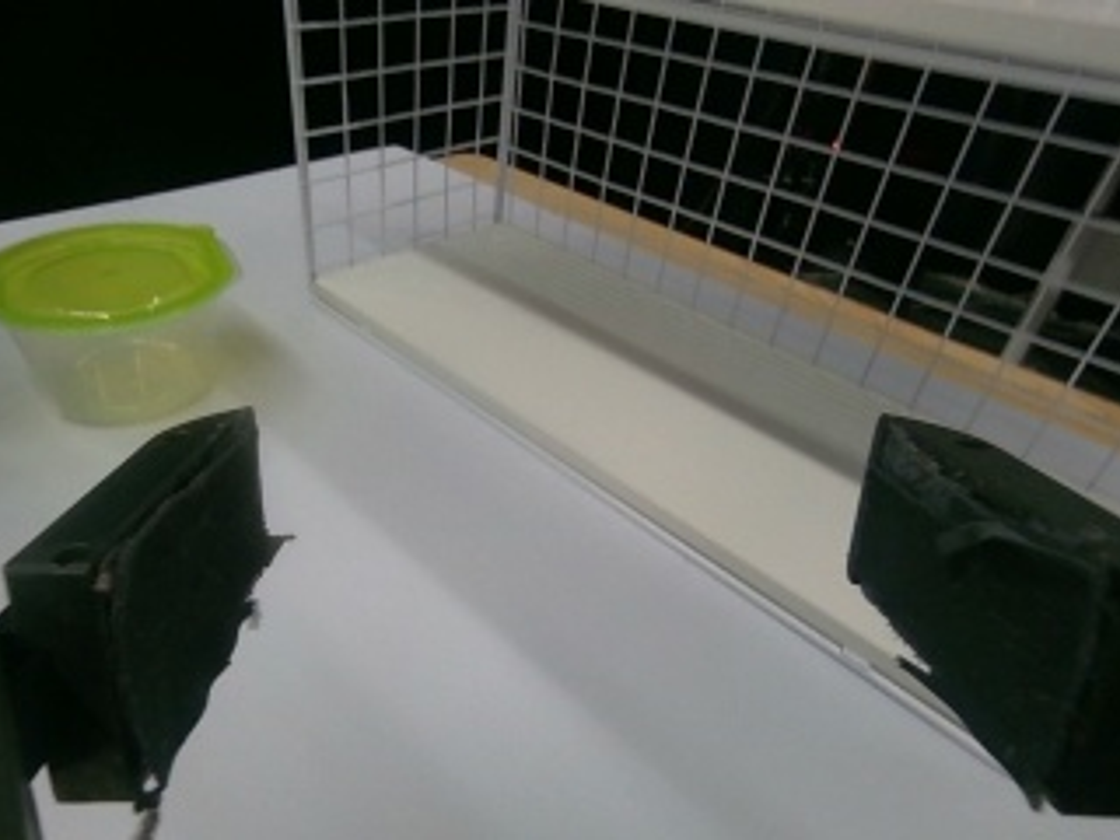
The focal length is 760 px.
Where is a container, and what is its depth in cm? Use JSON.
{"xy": [99, 292], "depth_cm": 31.8}
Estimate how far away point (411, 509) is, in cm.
31.6
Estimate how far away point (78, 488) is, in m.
0.313
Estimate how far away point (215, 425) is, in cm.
9.2
